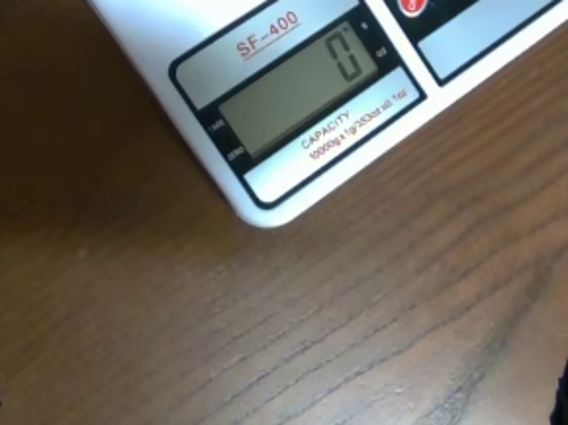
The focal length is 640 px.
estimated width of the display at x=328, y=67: 0.019 m
